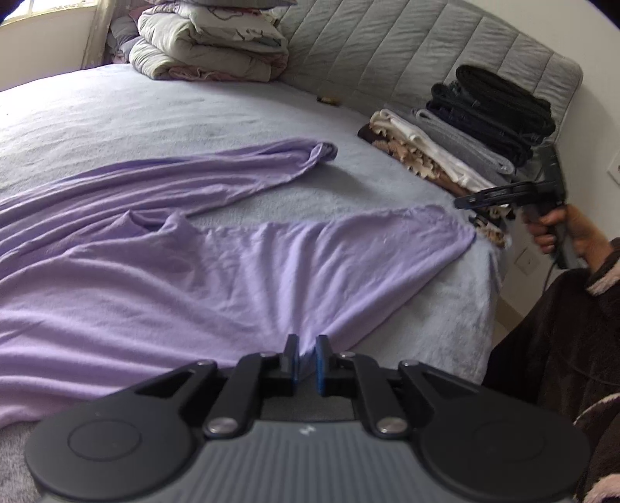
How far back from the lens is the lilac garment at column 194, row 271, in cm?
It's about 20.2 cm away.
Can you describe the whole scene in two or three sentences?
A light purple long-sleeved garment is spread out on a bed with a grey cover, in front of a dark gripper. Folded bedding and a stack of folded clothes sit further back near a padded headboard. On the right, a person in dark brown clothing holds a black gripper-like device.
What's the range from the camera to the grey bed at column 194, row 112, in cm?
Roughly 49.3 cm.
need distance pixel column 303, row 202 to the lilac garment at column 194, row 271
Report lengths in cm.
About 16.7 cm apart.
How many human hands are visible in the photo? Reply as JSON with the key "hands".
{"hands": 1}
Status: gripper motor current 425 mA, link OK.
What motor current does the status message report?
425 mA
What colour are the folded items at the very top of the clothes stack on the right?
Black
